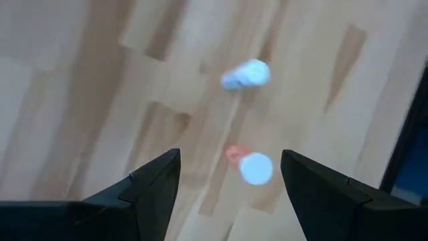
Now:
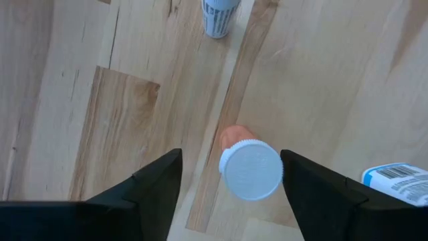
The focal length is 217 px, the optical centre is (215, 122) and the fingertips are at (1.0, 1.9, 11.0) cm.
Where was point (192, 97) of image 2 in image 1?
[211, 125]
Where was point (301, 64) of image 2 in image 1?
[276, 110]
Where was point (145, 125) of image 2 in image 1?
[179, 141]
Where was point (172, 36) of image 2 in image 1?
[201, 86]
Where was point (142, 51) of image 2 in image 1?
[182, 94]
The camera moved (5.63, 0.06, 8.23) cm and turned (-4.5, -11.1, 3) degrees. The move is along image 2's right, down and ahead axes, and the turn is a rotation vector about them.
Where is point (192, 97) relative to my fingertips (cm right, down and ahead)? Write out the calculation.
Same point in image 1: (211, 125)
Lens distortion: small
Corrected for the turn = (211, 125) rotated by (4.5, 11.1, -3) degrees = (253, 107)
Parallax in x = 253 - 192 = 61 px
Pixels from centre = 253 - 215 = 38 px
Depth = (focal length × move right - pixels from centre × move ahead) / parallax = (217 × 5.63 - 38 × 8.23) / 61 = (1221.71 - 312.74) / 61 = 908.97 / 61 = 14.9 cm
Right of the camera = (x - centre x) × depth / focal length = (192 - 215) × 14.9 / 217 = -1.6 cm
Down from the camera = (y - centre y) × depth / focal length = (97 - 122) × 14.9 / 217 = -1.7 cm
Offset = (right, down, depth) - fingertips = (-1.6, -1.7, 14.9) - (1.0, 1.9, 11.0) = (-2.6, -3.6, 3.9) cm
Would closing now pinch that exact spot? no
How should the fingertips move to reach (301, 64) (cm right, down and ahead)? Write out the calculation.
Same point in image 1: (276, 110)
Lens distortion: small
Corrected for the turn = (276, 110) rotated by (4.5, 11.1, -3) degrees = (324, 86)
Parallax in x = 324 - 301 = 23 px
Pixels from centre = 324 - 215 = 109 px
Depth = (focal length × move right - pixels from centre × move ahead) / parallax = (217 × 5.63 - 109 × 8.23) / 23 = (1221.71 - 897.07) / 23 = 324.64 / 23 = 14.1 cm
Right of the camera = (x - centre x) × depth / focal length = (301 - 215) × 14.1 / 217 = 5.6 cm
Down from the camera = (y - centre y) × depth / focal length = (64 - 122) × 14.1 / 217 = -3.8 cm
Offset = (right, down, depth) - fingertips = (5.6, -3.8, 14.1) - (1.0, 1.9, 11.0) = (4.6, -5.7, 3.1) cm
Would closing now pinch that exact spot? no
